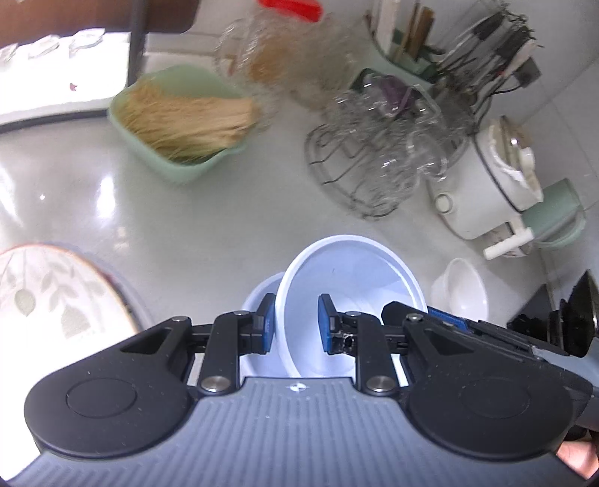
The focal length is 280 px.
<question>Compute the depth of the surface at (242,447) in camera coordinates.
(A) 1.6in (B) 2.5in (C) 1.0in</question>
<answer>(A) 1.6in</answer>
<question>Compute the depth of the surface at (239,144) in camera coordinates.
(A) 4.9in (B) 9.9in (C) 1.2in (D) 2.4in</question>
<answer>(B) 9.9in</answer>
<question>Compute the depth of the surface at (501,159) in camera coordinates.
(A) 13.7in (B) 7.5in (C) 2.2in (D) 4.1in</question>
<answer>(A) 13.7in</answer>
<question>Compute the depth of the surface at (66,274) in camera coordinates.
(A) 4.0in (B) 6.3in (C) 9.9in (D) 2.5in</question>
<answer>(B) 6.3in</answer>
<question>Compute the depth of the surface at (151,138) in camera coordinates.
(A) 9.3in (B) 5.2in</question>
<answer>(A) 9.3in</answer>
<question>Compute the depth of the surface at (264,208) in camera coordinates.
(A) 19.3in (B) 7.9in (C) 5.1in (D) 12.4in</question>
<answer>(D) 12.4in</answer>
